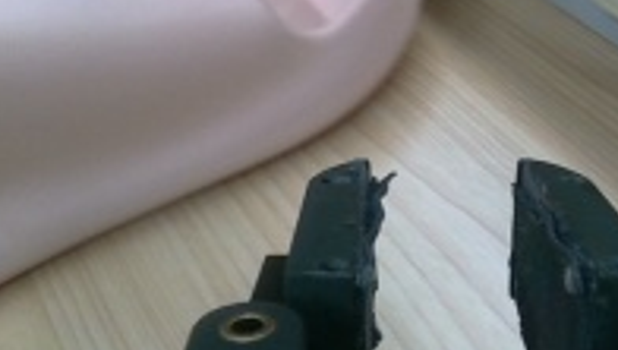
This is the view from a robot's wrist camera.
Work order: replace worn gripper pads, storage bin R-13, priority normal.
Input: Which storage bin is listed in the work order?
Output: R-13
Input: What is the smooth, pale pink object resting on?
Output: The pale pink object is resting on a light wood-grain surface.
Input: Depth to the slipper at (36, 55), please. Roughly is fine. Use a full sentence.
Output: The camera sees the slipper at (36, 55) at a depth of 0.18 meters.
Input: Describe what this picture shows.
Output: A close view of two dark gripper jaws with worn, ragged inner edges, with part of a smooth, pale pink object behind them on a wood-grain surface.
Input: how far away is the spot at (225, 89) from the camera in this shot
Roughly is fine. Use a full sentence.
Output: The camera's distance to the spot at (225, 89) comes out to 0.19 meters.
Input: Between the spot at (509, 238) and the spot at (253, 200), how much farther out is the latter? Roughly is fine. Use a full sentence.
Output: The spot at (253, 200) is farther from the camera than the spot at (509, 238) by 0.03 meters.
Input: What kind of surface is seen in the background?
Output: Light wood-grain surface
